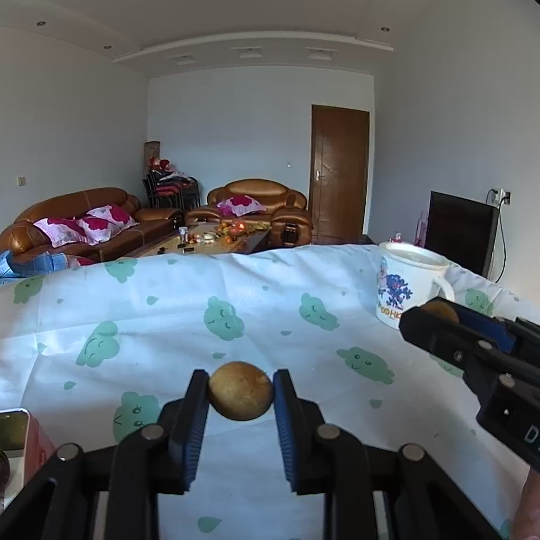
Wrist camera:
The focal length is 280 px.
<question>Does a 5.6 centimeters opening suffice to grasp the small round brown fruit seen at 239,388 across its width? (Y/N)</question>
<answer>Y</answer>
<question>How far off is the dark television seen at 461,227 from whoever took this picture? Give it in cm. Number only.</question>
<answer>121</answer>
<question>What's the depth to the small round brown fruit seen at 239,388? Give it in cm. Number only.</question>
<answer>10</answer>
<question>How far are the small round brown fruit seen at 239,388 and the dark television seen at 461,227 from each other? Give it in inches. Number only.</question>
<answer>69</answer>
